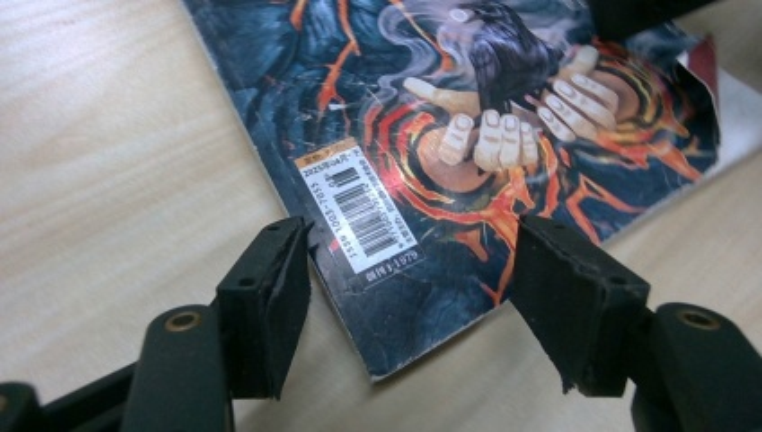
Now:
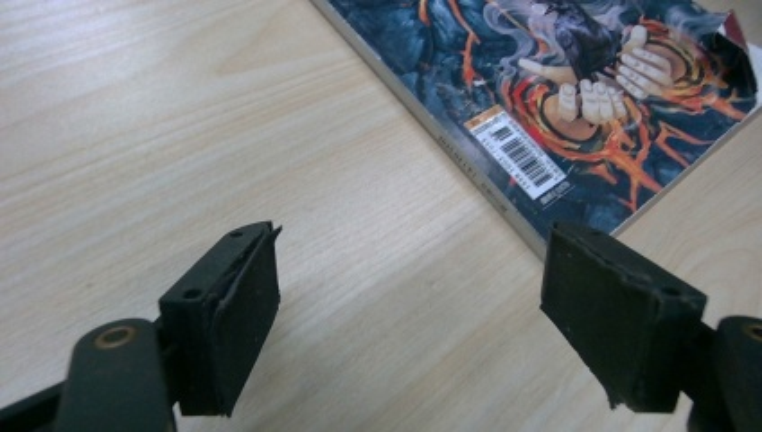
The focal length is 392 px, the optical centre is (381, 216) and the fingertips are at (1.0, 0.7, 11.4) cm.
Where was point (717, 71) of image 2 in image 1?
[680, 112]
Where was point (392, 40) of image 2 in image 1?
[241, 46]
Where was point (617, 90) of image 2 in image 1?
[533, 128]
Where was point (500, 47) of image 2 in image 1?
[385, 62]
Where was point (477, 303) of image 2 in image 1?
out of view
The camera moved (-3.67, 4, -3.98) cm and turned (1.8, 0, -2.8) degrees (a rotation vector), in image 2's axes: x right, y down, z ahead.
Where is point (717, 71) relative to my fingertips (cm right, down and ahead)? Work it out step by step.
Same point in image 1: (680, 112)
Lens distortion: small
With the camera's turn undone = (680, 112) rotated by (-1.8, 0, 2.8) degrees = (682, 140)
Disparity in y = 140 - 71 = 69 px
Pixels from centre = 140 - 216 = -76 px
Depth = (focal length · move down - pixels from centre · move ahead) / disparity = (392 · 4 - (-76) · (-3.98)) / 69 = (1568 - 302.48) / 69 = 1265.52 / 69 = 18.3 cm
Right of the camera ≈ 15.9 cm
Down from the camera ≈ -6.9 cm
From the fingertips = (right, down, depth) - fingertips = (15.9, -6.9, 18.3) - (1.0, 0.7, 11.4) = (14.9, -7.6, 6.9) cm
Between the fingers? no
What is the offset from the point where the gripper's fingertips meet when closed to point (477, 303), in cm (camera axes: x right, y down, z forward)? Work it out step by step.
Same point in image 1: out of view, so can't triangulate
Depth by eye ≈ 12.9 cm
Right of the camera = (x - centre x) · depth / focal length = (477 - 381) · 12.9 / 392 = 3.2 cm
Down from the camera = (y - centre y) · depth / focal length = (303 - 216) · 12.9 / 392 = 2.9 cm
From the fingertips = (right, down, depth) - fingertips = (3.2, 2.9, 12.9) - (1.0, 0.7, 11.4) = (2.2, 2.2, 1.5) cm
Between the fingers? no
